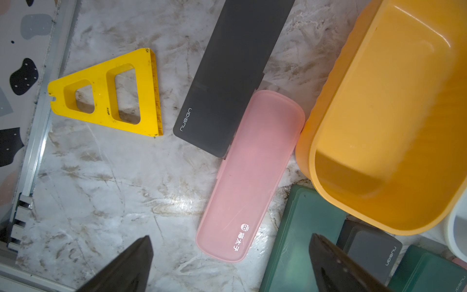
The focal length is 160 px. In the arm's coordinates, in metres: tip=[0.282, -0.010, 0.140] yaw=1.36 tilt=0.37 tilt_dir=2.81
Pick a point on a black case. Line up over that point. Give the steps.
Black case: pixel (227, 79)
Spot straight below the gripper: (226, 183)
Offset right in the picture ≈ 0.002 m
Offset up in the picture ≈ 0.117 m
Picture right, in the arm's axes = (cos(yaw), sin(yaw)) = (cos(1.36), sin(1.36)) = (0.209, 0.978)
Picture up, in the arm's axes = (-sin(yaw), cos(yaw)) = (-0.978, 0.209)
Move = offset right × picture right + offset up × picture up = 0.002 × (0.209, 0.978) + 0.117 × (-0.978, 0.209) = (-0.114, 0.026) m
Target = tip + move = (0.282, -0.010) + (-0.114, 0.026) = (0.168, 0.016) m
Length of the move = √((-0.114)² + 0.026²) = 0.117 m
Lined up already (within 0.02 m)? 0.117 ≥ 0.02, so no
